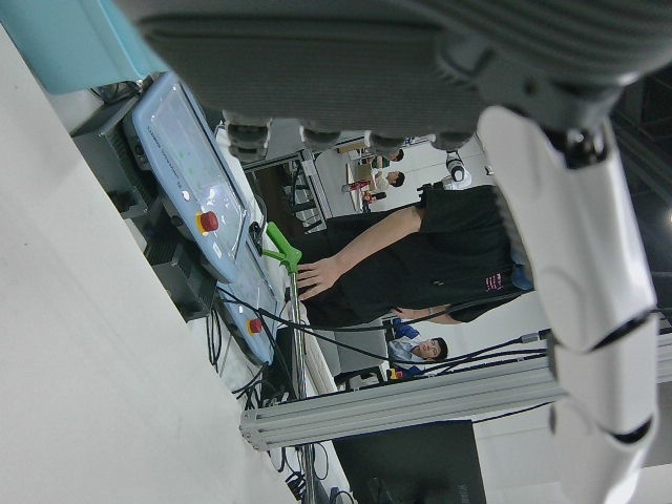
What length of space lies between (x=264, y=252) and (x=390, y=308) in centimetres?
52.1

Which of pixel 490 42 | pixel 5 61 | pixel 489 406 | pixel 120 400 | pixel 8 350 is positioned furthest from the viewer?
pixel 489 406

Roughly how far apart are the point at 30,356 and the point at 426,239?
1218 mm

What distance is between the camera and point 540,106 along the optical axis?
76 mm

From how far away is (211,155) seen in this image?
0.808 metres

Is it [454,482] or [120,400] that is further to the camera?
[454,482]

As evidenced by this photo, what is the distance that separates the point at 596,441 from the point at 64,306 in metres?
0.431

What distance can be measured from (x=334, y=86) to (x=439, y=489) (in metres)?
1.246

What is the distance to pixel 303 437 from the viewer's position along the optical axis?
0.709 m

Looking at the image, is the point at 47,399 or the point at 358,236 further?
the point at 358,236

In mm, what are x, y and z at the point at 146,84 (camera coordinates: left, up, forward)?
(275, 238, 697)

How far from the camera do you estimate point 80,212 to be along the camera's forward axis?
47.3 cm

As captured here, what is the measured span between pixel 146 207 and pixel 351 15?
0.610 metres

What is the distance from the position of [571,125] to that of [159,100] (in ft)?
2.226

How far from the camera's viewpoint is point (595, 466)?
0.134m

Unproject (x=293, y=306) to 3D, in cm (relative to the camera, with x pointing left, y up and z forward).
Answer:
(10.4, -13.3, 114.5)

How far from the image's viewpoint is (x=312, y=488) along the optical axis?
931mm

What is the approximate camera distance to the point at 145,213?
2.085 ft

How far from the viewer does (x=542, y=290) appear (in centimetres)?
10.5

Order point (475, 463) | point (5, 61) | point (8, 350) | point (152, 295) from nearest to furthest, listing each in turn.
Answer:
point (8, 350)
point (5, 61)
point (152, 295)
point (475, 463)

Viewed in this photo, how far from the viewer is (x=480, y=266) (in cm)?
145.7

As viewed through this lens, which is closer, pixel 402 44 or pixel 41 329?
pixel 402 44

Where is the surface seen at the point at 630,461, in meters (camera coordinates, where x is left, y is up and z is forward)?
(-0.077, -0.055, 0.127)
